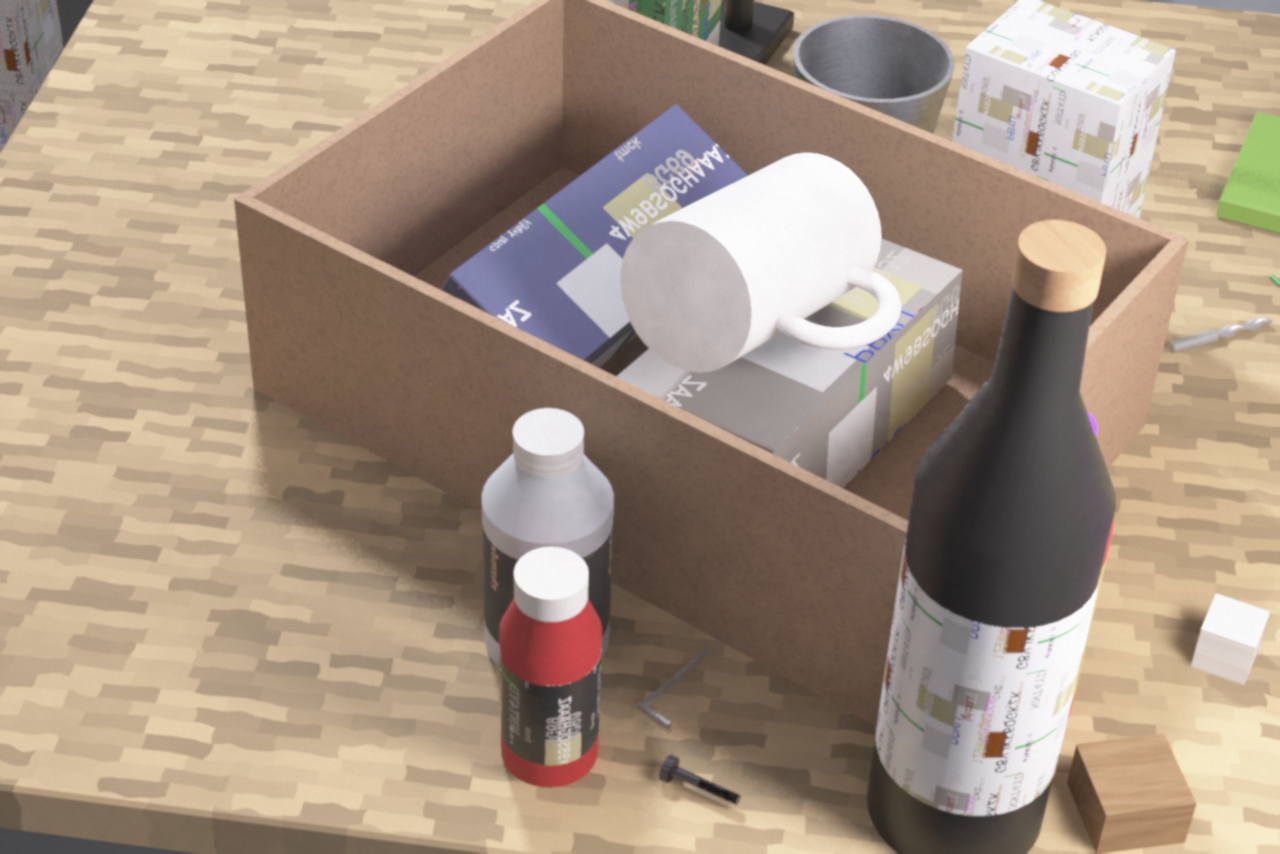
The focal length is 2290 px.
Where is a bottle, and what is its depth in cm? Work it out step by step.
Location: (550, 671)
Edge pixels: (500, 667), (600, 667)
Size in pixels = 600 - 500 = 100 px
Actual size: about 4.2 cm
Distance from the camera = focal length * actual size / size in pixels = 2290 * 4.2 / 100 = 96.2 cm
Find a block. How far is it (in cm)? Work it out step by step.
Location: (1230, 639)
Edge pixels: (1217, 674), (1242, 603)
Size in pixels = sqrt((1242 - 1217)^2 + (674 - 603)^2) = 75 px
Actual size: about 3.4 cm
Distance from the camera = focal length * actual size / size in pixels = 2290 * 3.4 / 75 = 103.8 cm
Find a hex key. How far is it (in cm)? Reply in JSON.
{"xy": [665, 687], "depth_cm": 102.9}
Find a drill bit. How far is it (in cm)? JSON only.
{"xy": [1214, 335], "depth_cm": 122.9}
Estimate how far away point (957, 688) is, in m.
0.89
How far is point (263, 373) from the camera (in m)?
1.17
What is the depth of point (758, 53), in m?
1.41
